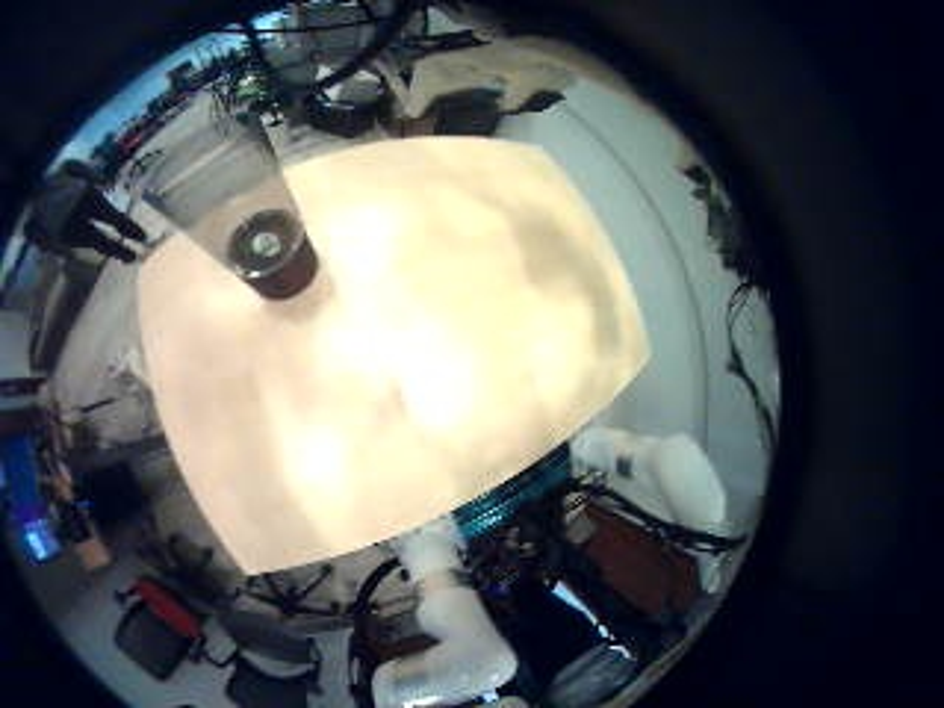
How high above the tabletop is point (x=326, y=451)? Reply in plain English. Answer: It's 0.0 inches up.
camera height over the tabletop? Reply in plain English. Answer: It's 13.3 inches up.
